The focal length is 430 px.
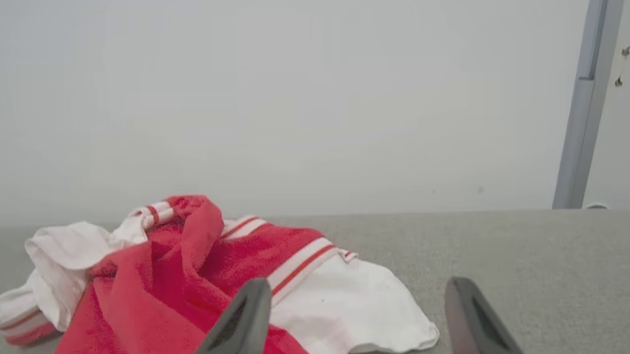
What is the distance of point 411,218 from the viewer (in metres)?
0.42

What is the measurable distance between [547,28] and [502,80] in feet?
0.25

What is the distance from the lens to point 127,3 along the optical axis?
21.50 inches

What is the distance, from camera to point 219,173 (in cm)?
61.7

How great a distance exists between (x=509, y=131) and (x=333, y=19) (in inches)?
10.55

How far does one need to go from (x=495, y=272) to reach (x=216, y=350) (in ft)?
0.95

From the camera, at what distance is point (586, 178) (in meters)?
0.61

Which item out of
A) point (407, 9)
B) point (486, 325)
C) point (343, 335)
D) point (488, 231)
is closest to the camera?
point (486, 325)

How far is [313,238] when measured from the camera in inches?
12.04

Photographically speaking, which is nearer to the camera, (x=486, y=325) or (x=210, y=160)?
(x=486, y=325)

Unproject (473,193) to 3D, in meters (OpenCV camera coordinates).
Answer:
(0.224, 0.025, 0.594)

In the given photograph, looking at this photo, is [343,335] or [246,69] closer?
[343,335]

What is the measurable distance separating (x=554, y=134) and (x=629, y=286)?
0.31 m

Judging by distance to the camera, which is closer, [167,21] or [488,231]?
[488,231]

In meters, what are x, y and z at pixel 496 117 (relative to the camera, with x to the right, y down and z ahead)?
(0.237, -0.077, 0.553)

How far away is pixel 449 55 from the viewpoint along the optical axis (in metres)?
0.53

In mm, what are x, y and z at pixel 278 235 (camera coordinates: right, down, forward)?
(-26, 43, 307)

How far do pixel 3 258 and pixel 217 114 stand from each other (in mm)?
286

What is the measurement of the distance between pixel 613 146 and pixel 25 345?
717 millimetres

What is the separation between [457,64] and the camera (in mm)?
535

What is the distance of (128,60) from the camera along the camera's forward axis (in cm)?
57.1

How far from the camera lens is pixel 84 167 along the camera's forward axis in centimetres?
63.4

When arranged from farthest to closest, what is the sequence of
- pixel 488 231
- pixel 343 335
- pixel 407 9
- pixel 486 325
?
pixel 407 9 → pixel 488 231 → pixel 343 335 → pixel 486 325
